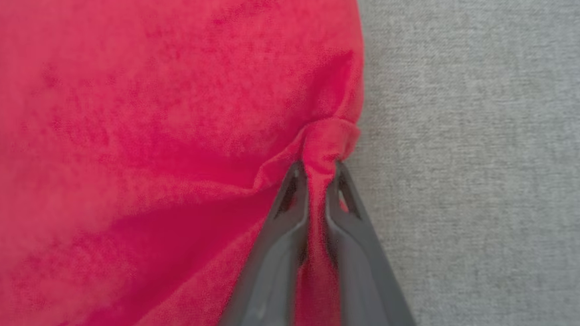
### Is pixel column 541, row 188 less than 20 centimeters from the camera? True or false?
True

### Tell me the distance between the camera and pixel column 383, row 8. Reply in plain English.
About 11.8 centimeters.

### depth of pixel column 525, row 267
Reply in plain English.
The camera is 10.1 centimeters from pixel column 525, row 267.

### How far back from the lens is pixel column 464, row 237? Reply in plain English.
Maybe 10.4 centimeters.

### Camera distance of pixel column 168, row 79? Reply in plain English.
I'd estimate 11.0 centimeters.

